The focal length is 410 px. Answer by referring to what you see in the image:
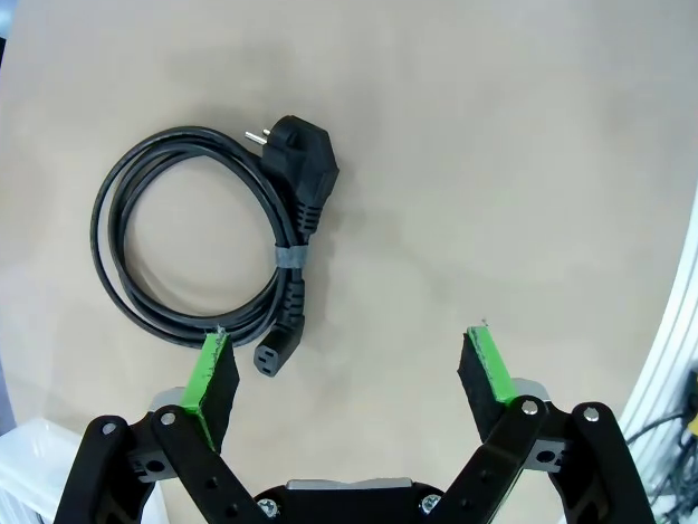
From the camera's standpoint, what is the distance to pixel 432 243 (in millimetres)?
246

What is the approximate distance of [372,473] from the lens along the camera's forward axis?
0.290 m

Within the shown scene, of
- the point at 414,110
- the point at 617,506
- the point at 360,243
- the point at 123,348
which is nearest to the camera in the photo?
the point at 617,506

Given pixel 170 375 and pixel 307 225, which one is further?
pixel 170 375

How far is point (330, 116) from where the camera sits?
0.234 metres

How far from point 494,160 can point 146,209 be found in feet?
0.764

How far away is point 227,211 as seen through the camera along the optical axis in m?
0.254

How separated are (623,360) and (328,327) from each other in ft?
0.734

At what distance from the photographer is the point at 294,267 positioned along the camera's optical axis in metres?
0.235

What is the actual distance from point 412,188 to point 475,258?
5.9 centimetres

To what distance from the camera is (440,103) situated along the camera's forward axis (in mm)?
226

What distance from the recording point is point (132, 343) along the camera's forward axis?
0.933 ft

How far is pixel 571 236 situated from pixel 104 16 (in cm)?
37.3

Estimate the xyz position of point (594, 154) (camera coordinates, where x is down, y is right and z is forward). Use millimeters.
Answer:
(-70, 159, 222)

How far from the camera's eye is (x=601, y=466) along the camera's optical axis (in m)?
0.074

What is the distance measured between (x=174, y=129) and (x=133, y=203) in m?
0.064

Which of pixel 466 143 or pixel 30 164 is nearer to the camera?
pixel 466 143

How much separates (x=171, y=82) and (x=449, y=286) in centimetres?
22.9

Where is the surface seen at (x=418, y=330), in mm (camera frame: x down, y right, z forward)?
(44, 45, 259)

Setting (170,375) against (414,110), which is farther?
(170,375)

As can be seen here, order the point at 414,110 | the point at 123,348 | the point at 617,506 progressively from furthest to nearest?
the point at 123,348 → the point at 414,110 → the point at 617,506

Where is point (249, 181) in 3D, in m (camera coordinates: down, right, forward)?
(-0.048, -0.059, 0.232)

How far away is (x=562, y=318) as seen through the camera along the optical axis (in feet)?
0.815
